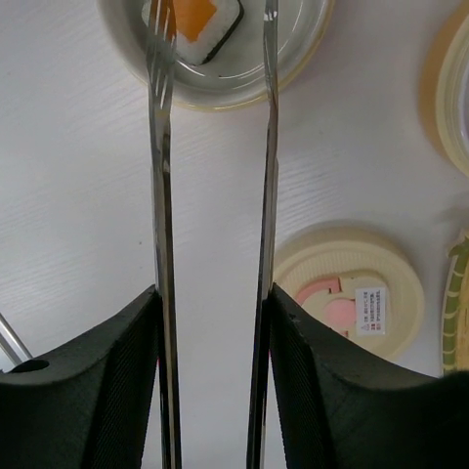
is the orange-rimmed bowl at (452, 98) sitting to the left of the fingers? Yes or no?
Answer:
no
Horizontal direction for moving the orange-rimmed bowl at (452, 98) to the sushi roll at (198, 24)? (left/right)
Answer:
left
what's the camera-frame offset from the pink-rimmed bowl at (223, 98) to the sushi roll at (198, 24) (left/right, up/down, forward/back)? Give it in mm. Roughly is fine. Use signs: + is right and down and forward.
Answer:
(-12, -38, +2)
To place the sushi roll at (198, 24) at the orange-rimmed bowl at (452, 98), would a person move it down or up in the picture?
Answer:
down
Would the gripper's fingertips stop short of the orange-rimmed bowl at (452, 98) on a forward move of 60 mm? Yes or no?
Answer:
yes
